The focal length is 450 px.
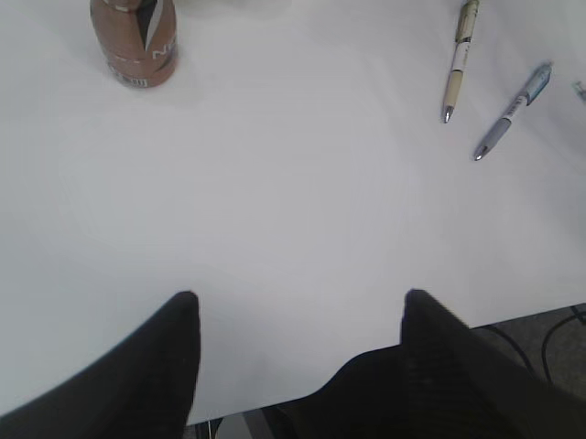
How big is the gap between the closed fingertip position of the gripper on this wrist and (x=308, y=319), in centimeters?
26.9

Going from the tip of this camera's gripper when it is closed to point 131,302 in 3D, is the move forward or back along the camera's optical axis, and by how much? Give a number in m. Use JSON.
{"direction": "forward", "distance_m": 0.228}

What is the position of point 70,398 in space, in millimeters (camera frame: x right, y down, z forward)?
(-35, 31, 72)

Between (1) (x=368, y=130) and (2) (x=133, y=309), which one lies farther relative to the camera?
(1) (x=368, y=130)

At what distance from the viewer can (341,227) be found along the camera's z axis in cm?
40.3

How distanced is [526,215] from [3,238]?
463 millimetres

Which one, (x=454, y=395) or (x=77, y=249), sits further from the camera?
(x=77, y=249)

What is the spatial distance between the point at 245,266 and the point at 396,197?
0.510 ft

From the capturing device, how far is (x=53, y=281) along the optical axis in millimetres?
338

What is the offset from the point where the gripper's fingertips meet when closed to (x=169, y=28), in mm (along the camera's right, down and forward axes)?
(-88, -154, 196)

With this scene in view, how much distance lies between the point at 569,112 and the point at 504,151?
9.9 cm

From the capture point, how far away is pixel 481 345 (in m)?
0.089

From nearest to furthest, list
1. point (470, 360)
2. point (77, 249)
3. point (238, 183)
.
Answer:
point (470, 360) → point (77, 249) → point (238, 183)

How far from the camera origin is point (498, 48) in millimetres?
477

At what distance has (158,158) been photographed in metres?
0.373

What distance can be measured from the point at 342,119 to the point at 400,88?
0.232 feet

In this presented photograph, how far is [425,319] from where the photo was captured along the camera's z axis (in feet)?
0.328

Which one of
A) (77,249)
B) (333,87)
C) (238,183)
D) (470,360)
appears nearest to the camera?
(470,360)

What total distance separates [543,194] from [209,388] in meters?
0.372

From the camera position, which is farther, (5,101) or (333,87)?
(333,87)

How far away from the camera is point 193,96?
389 millimetres

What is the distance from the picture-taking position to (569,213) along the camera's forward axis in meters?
0.468

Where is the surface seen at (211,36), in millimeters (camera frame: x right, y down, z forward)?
(-72, -150, 402)

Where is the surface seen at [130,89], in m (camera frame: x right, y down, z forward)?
(-0.135, -0.096, 0.377)

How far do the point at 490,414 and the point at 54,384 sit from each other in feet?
1.119

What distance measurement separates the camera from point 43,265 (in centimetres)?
33.8

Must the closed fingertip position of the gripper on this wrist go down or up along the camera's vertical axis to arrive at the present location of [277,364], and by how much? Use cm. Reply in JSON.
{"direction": "down", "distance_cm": 9.9}
